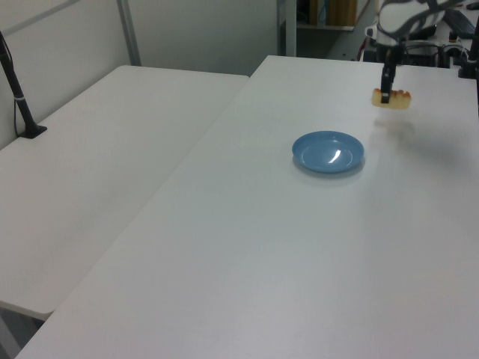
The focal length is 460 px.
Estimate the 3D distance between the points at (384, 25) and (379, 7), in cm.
13.1
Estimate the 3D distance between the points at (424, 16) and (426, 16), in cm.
0.5
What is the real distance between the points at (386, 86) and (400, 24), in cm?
23.2
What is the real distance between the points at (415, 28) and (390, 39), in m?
0.134
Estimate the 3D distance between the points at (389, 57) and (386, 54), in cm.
1.0
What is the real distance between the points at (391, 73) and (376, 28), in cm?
13.3
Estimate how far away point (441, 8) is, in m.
1.012
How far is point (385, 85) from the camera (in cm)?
129.5
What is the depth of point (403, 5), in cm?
107.1
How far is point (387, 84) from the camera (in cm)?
129.1
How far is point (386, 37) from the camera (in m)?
1.240
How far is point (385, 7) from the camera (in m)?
1.111
